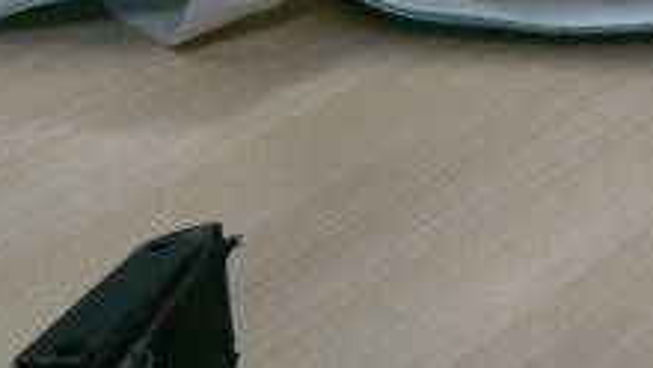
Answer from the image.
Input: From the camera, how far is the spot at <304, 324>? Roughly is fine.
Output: 0.15 m
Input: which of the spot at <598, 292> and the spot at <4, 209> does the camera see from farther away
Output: the spot at <4, 209>
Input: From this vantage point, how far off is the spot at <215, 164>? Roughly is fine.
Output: 0.18 m
